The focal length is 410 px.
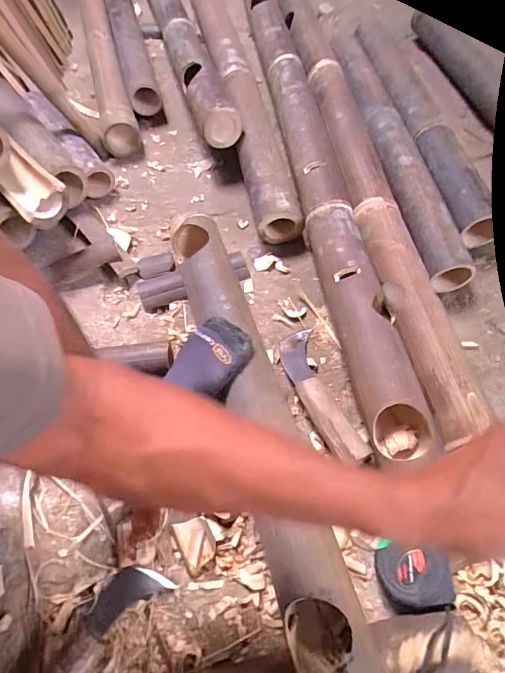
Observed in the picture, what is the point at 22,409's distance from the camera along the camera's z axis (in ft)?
0.715

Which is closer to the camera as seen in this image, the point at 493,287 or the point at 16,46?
the point at 493,287

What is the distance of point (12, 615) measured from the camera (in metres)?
0.487

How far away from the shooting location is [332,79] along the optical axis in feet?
2.656

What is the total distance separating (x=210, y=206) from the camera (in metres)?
0.806

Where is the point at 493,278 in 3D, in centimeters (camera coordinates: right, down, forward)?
(38.2, -9.1, 65.4)

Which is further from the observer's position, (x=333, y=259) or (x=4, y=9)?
(x=4, y=9)

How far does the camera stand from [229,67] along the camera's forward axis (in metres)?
0.850

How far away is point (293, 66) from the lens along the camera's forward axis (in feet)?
2.543

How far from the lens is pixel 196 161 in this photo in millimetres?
847

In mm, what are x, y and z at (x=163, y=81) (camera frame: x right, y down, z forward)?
(-236, -679, 1098)

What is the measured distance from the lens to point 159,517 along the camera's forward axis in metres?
0.525

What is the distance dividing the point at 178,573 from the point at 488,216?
65.3cm

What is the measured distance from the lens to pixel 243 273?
704 millimetres

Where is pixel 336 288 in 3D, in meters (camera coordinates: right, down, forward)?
(0.122, -0.070, 0.599)

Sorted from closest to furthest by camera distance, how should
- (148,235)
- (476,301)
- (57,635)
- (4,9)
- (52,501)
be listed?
(57,635) < (52,501) < (476,301) < (148,235) < (4,9)

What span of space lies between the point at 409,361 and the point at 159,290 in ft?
1.328

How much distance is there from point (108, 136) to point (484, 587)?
3.417ft

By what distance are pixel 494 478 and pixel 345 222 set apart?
486mm

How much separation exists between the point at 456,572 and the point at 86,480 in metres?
0.430

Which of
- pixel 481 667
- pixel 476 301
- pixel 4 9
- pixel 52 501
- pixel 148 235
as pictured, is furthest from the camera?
pixel 4 9

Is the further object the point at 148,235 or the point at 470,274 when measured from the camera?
the point at 148,235

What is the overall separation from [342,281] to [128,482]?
0.426 metres
